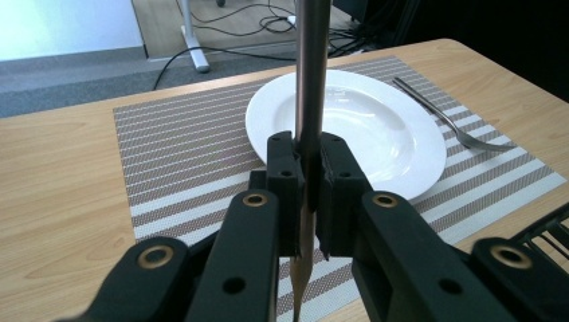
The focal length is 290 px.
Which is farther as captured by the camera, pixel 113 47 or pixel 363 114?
pixel 113 47

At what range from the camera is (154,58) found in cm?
160.2

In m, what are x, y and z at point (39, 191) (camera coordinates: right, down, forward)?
(-0.223, 0.027, 0.263)

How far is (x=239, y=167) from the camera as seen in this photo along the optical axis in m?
0.301

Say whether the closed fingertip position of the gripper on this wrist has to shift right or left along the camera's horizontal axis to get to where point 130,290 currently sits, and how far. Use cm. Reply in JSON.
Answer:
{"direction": "left", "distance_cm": 3.2}

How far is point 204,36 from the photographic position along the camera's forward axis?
1.828 meters

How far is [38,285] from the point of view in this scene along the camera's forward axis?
0.690 ft

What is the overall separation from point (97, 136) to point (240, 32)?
5.879 ft

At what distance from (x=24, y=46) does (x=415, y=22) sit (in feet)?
6.132

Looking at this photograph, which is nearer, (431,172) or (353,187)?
(353,187)

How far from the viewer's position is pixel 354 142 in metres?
0.331

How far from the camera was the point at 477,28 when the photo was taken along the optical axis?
3.955 ft

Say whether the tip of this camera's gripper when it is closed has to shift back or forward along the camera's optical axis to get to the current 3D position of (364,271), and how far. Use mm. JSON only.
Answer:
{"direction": "back", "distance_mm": 32}

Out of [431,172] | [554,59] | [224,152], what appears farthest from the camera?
[554,59]

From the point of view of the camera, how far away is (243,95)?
38.3cm

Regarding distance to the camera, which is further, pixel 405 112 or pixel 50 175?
pixel 405 112

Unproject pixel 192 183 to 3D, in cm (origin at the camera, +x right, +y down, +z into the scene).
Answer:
(-8.9, 2.1, 28.2)

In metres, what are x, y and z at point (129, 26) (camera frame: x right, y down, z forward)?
(-0.804, -0.701, 1.499)

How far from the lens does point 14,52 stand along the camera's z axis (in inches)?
54.46

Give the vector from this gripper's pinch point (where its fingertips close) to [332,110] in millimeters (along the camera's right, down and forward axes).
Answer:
(55, -58, 256)

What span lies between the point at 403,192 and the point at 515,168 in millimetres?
182

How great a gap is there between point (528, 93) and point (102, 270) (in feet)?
1.977

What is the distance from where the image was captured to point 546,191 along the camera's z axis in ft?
1.037

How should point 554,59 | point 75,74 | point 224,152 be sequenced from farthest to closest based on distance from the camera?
point 75,74 > point 554,59 > point 224,152

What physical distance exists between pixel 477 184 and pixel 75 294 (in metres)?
0.380

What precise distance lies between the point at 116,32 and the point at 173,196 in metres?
1.607

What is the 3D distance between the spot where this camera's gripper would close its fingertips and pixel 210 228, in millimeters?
171
